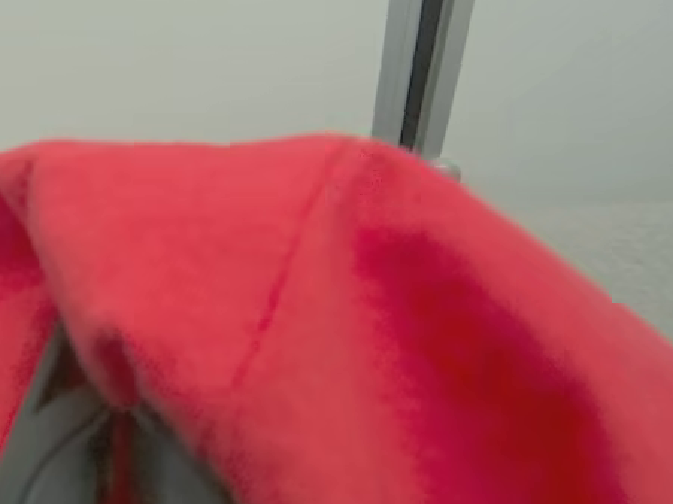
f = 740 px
Depth estimate for point column 452, row 145, please. In centimeters, please. Digits only.
79.4
So how far away from us is point column 133, row 94 in this picture? In centimeters, please. Digits only.
67.9
Of the two, point column 627, row 291 and point column 582, row 160, which one is farther back?
point column 582, row 160
Is point column 611, row 118 nearer to the point the photo was taken from than point column 193, row 35? Yes or no?
No.
